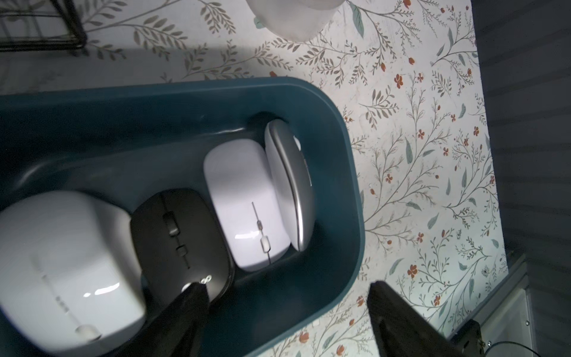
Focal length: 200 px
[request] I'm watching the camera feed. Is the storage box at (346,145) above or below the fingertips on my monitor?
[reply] Above.
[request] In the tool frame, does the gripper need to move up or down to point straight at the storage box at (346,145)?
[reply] Up.
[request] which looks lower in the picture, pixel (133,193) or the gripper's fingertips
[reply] The gripper's fingertips.
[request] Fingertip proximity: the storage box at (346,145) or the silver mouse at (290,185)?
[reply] The silver mouse.
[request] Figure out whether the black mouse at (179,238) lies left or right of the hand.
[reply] Left.
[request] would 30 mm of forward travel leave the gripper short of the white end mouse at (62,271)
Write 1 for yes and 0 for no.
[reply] 0
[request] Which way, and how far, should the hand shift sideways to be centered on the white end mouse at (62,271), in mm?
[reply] 129 mm left.
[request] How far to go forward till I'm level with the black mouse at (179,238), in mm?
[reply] Approximately 48 mm.
